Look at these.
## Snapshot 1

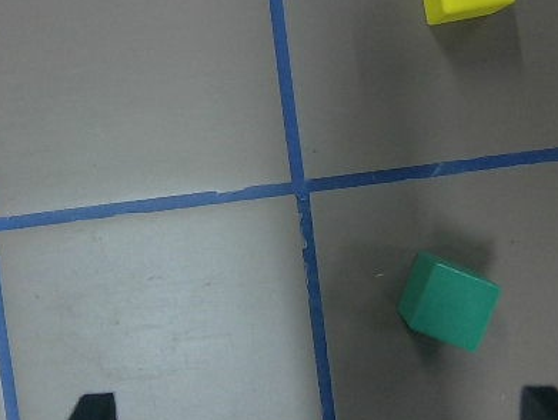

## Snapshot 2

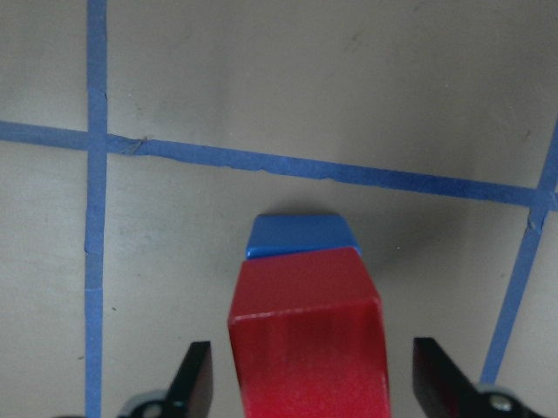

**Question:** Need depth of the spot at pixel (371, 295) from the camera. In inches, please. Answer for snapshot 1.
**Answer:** I'd estimate 20.1 in.

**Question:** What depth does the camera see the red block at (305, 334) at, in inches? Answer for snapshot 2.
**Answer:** The camera is 5.1 in from the red block at (305, 334).

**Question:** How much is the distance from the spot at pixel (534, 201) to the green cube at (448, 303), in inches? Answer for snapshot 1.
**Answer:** Around 4.5 in.

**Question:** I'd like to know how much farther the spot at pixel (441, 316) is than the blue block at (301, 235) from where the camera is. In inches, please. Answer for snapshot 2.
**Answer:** The spot at pixel (441, 316) is 1.8 in farther back.

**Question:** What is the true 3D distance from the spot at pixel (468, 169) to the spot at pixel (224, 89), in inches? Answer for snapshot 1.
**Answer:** Estimated: 7.6 in.

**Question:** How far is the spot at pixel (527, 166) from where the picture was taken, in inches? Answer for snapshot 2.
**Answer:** Roughly 8.4 in.

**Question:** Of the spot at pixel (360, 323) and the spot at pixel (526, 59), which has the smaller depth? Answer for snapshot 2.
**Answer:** The spot at pixel (360, 323), by the look of it.

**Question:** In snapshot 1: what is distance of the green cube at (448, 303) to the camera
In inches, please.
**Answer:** 18.1 in, roughly.

